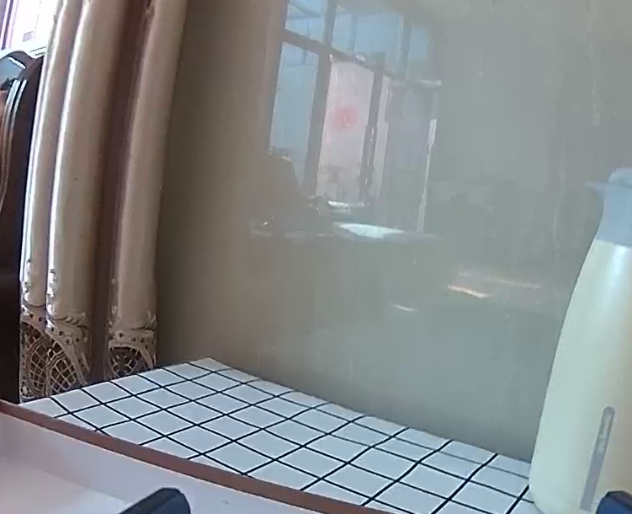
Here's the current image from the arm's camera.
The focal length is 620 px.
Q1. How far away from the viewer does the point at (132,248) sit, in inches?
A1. About 30.2 inches.

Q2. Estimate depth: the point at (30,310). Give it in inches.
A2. About 30.3 inches.

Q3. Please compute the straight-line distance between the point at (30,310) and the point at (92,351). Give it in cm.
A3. About 10.3 centimetres.

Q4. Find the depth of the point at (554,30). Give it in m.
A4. About 0.549 metres.

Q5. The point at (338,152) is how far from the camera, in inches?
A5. About 27.1 inches.

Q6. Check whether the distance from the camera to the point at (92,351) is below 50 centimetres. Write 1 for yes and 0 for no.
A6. 0

